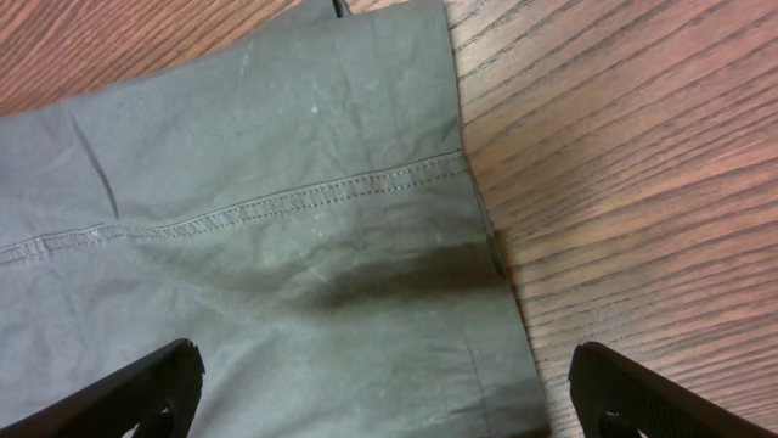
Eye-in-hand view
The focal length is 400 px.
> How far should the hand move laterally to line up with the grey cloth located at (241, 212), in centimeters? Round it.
left 8 centimeters
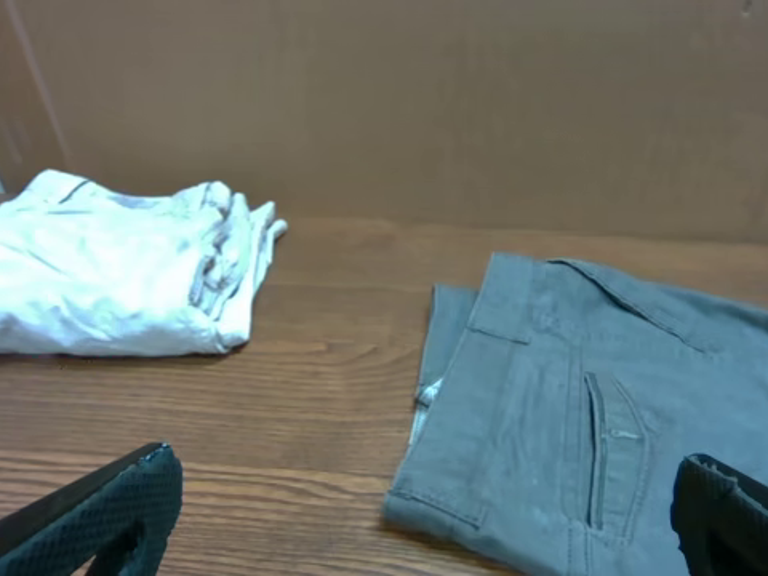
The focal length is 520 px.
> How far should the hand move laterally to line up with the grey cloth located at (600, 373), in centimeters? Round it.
right 12 centimeters
